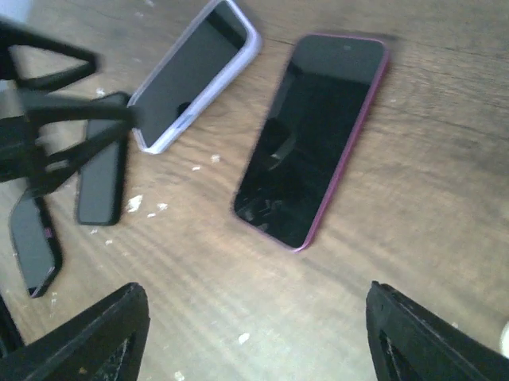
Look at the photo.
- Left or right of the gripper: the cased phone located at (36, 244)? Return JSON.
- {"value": "left"}
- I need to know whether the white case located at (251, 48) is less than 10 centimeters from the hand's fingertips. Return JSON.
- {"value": false}
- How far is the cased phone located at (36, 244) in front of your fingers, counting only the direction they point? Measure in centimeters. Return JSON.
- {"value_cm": 26.1}
